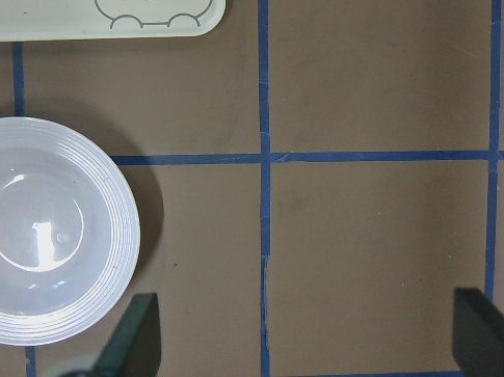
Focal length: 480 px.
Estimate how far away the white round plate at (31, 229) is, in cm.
46.9
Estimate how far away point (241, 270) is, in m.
0.505
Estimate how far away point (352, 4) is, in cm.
48.9
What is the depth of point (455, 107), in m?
0.500
